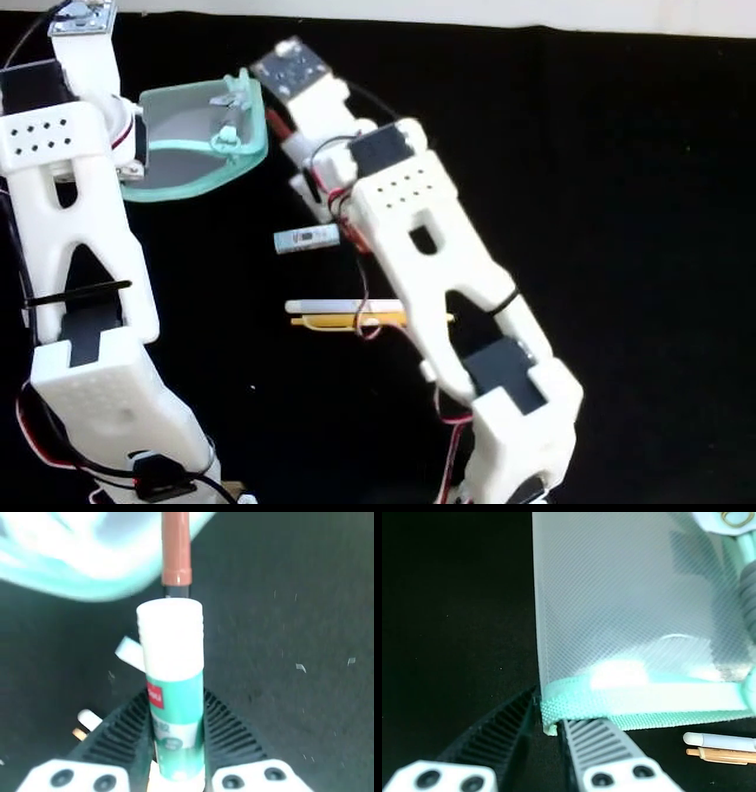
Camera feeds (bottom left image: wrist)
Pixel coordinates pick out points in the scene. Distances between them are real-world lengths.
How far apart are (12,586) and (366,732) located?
33.4 cm

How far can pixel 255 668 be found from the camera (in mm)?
236

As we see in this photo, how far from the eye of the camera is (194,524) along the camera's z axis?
23.3cm

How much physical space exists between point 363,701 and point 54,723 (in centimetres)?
27.3

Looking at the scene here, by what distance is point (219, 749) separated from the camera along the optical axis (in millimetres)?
91

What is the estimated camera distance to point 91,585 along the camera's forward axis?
22.1 cm

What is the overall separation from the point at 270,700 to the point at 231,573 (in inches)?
4.68

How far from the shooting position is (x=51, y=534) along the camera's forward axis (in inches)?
8.59

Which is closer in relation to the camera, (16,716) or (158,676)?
(158,676)

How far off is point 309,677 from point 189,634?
7.27 inches

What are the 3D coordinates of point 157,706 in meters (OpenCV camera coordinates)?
(-0.015, 0.021, 0.104)

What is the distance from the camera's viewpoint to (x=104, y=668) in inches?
8.69

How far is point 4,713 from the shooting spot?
0.687ft

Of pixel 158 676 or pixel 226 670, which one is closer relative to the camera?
pixel 158 676

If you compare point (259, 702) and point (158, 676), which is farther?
point (259, 702)

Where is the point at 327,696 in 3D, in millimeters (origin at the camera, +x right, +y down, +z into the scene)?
(123, 41, 243)

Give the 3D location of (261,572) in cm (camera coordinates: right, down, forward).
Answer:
(6.1, -7.2, 23.9)

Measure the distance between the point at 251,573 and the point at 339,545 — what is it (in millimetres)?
91

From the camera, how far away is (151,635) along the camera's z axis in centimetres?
9.3

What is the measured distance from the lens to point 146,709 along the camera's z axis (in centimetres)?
11.3

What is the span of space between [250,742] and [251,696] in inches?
5.73
